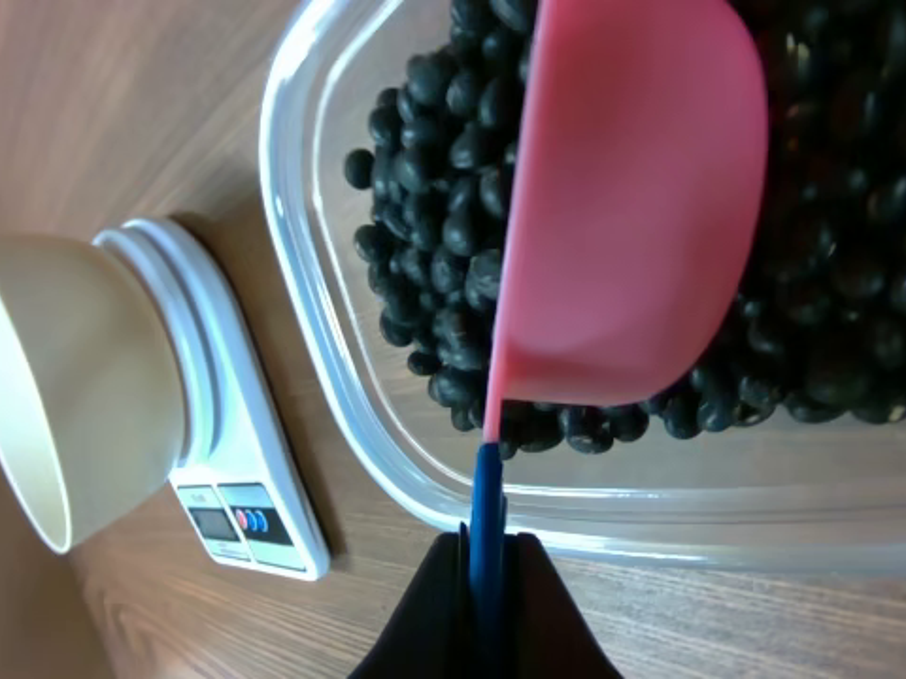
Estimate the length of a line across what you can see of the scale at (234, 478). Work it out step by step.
Physical size ≈ 21.3 cm
Edge pixels: (139, 219), (269, 572)
Apparent size = √((269 - 139)² + (572 - 219)²) = 376 px
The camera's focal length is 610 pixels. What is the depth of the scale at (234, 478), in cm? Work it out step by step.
Distance = focal length · physical size / apparent size = 610 · 21.3 / 376 = 34.6 cm
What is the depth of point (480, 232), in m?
0.116
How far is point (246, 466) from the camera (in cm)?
32.5
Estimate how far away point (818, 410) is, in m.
0.100
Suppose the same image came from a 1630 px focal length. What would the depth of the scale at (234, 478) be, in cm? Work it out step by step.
Distance = focal length · physical size / apparent size = 1630 · 21.3 / 376 = 92.3 cm
